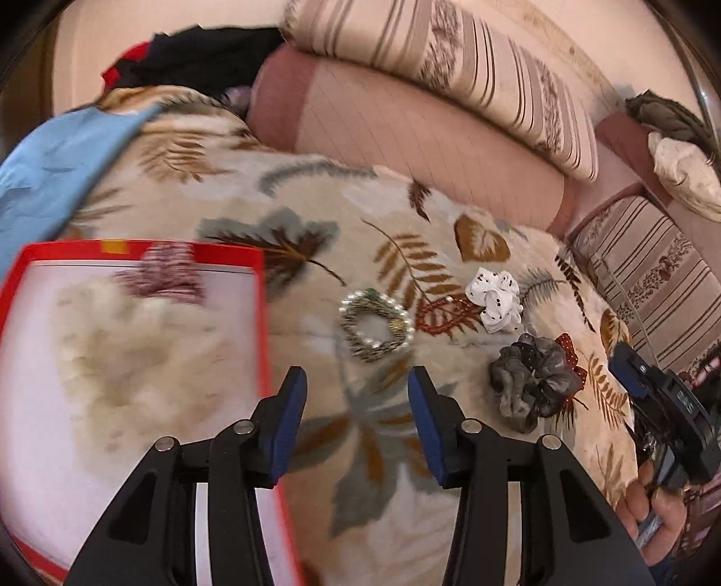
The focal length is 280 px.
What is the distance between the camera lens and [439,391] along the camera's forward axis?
0.229 m

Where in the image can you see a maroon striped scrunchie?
(164, 275)

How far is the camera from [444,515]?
0.525ft

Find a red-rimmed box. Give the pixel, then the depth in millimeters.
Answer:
(259, 316), 182 millimeters

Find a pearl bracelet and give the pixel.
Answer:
[376, 325]

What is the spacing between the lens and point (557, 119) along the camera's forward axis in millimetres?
373

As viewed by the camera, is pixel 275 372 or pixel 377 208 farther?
pixel 377 208

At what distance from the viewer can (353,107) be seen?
1.255 feet

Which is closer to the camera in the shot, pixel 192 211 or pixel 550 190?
pixel 192 211

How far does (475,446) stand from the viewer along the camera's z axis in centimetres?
6.7

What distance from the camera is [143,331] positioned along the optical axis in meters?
0.123

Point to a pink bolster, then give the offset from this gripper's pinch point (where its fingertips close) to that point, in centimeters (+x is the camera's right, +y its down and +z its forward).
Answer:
(406, 135), offset (8.4, -32.9, 29.3)

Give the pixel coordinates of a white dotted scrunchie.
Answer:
(494, 302)

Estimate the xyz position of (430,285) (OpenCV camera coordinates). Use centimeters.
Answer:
(8.0, -1.9, 30.3)

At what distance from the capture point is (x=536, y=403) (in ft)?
0.692

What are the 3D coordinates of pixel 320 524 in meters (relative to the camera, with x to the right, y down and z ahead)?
(-0.025, 0.143, 0.135)

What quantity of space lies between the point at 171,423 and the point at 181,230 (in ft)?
0.635

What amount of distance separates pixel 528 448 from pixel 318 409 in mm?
146

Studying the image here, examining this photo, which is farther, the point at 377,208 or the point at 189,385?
the point at 377,208

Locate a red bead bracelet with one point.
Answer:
[444,316]

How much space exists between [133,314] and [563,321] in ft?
1.773

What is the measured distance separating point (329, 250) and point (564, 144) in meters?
0.544

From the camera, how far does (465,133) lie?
42.3cm
